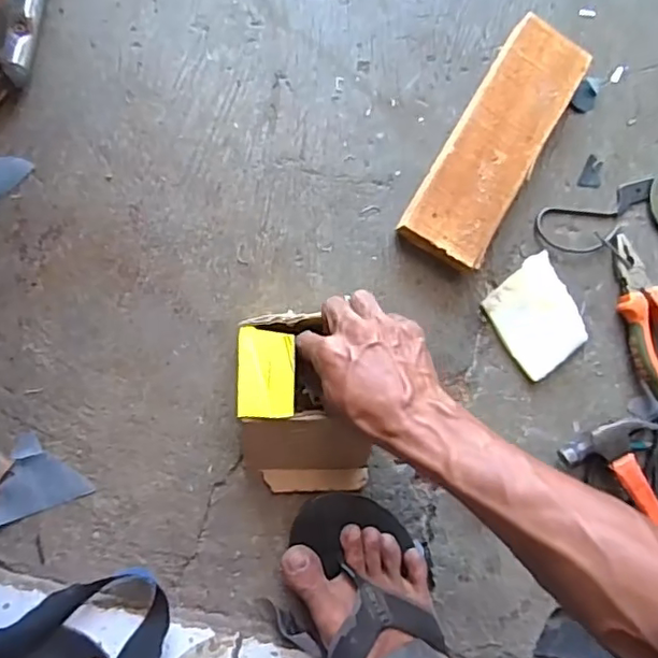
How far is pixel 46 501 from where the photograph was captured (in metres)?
0.521

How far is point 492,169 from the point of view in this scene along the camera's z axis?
55.6 cm

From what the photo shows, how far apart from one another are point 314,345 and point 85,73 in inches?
12.97

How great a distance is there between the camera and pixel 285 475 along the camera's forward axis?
0.544 meters

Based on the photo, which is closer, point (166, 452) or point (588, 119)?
point (166, 452)

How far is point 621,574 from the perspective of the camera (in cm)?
34.0

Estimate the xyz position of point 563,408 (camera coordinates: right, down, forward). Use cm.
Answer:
(22.6, 7.6, 58.6)

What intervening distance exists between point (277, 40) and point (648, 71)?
371 mm

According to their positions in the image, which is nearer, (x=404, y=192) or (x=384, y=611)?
(x=384, y=611)

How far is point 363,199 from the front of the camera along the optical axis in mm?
573

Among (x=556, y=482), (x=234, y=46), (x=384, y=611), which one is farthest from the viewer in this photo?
(x=234, y=46)

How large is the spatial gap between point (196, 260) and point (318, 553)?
283mm

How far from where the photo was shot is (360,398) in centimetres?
43.2

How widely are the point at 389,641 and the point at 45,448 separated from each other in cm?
33.1

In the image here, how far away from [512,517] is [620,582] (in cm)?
6.7

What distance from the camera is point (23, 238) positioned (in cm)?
53.1

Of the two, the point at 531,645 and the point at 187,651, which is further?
the point at 531,645

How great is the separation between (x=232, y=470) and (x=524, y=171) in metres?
0.381

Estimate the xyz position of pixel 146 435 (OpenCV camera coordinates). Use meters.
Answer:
(-0.161, 0.094, 0.537)

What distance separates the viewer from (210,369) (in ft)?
1.791

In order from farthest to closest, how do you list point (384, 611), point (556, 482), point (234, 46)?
point (234, 46) > point (384, 611) > point (556, 482)

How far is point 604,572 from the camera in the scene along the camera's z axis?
0.345 m

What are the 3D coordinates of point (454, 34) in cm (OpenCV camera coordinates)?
(12.2, -28.7, 59.4)
